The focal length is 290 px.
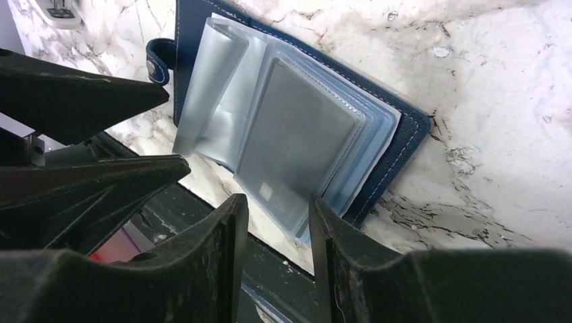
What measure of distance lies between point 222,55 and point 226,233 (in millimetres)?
96

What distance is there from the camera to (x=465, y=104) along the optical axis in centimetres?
10.8

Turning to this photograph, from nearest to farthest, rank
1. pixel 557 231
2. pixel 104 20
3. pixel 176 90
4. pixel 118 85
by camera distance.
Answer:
pixel 557 231 < pixel 118 85 < pixel 176 90 < pixel 104 20

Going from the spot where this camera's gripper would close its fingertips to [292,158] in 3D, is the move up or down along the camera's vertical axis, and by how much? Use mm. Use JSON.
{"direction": "up", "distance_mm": 21}

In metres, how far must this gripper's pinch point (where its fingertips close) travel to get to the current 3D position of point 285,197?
0.021

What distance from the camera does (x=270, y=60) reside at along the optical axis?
0.474 feet

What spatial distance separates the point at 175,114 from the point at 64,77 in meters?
0.086

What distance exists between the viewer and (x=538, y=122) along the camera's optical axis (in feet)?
0.315

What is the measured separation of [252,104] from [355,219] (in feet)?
0.272

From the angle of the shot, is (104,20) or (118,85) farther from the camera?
(104,20)

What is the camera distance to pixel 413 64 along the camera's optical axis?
0.114 meters

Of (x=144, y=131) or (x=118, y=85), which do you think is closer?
(x=118, y=85)

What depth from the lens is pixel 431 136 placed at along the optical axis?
119mm

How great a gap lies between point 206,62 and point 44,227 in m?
0.113

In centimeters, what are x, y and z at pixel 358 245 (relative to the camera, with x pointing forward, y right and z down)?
(8.1, 2.0, 2.3)

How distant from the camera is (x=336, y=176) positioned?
0.142 metres

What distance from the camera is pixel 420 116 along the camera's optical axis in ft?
0.379

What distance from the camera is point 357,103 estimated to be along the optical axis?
0.125 metres

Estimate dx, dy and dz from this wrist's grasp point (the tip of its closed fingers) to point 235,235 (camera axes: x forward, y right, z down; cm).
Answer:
(-3.8, -1.5, 0.9)

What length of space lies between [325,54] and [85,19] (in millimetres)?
282

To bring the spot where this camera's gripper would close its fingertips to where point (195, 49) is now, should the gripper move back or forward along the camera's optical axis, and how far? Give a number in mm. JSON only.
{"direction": "forward", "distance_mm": 34}

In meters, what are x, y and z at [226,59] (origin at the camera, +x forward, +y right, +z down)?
(0.153, -0.032, -0.054)

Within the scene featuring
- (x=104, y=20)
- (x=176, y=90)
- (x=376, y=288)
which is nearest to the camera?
(x=376, y=288)

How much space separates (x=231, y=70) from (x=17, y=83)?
0.345 ft

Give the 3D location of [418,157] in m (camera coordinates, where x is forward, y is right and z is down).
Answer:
(0.126, 0.056, -0.002)

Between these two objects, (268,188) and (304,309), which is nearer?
(268,188)

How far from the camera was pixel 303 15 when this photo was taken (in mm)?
137
